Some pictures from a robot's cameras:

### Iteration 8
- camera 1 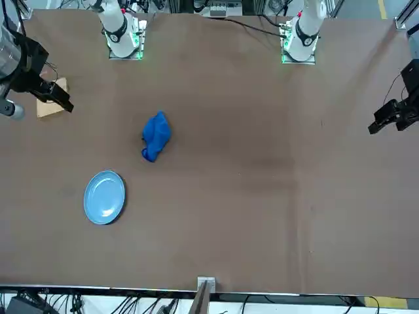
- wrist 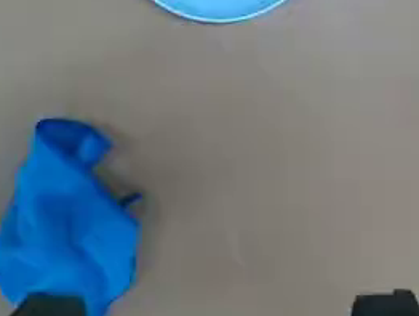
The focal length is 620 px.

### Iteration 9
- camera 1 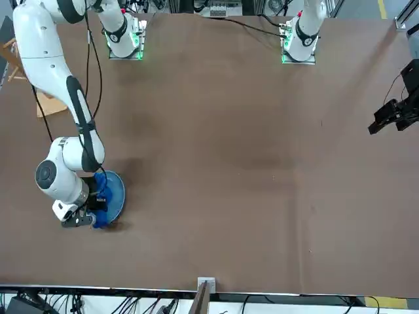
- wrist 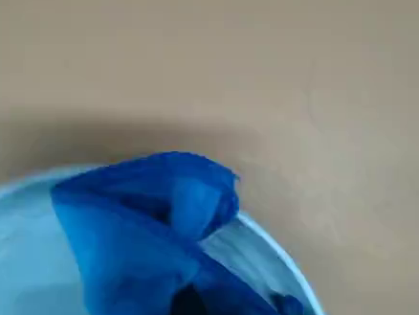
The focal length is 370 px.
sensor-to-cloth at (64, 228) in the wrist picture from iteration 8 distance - 59.6 cm
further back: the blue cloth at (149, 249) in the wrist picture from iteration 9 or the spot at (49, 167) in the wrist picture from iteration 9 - The spot at (49, 167) in the wrist picture from iteration 9
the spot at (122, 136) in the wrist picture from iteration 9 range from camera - 16.9 cm
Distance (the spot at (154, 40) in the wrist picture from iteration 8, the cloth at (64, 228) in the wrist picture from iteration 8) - 19.4 cm
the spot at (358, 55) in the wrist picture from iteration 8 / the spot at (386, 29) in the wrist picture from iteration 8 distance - 3.6 cm
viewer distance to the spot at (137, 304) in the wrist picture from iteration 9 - 11.4 cm
